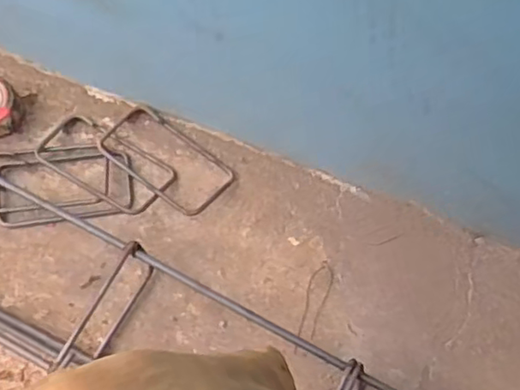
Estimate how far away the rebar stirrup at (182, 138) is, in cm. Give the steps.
Endpoints: (116, 122), (216, 199)
Actual size ≈ 14.2 cm
Size in the image = sqrt((216 - 116)^2 + (199 - 122)^2) = 126 px
Focal length ≈ 610 px
Depth = focal length * actual size / size in the image = 610 * 14.2 / 126 = 68.7 cm
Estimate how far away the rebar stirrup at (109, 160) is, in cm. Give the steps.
Endpoints: (53, 127), (145, 211)
Actual size ≈ 14.0 cm
Size in the image = sqrt((145 - 53)^2 + (211 - 127)^2) = 125 px
Depth = focal length * actual size / size in the image = 610 * 14.0 / 125 = 68.3 cm
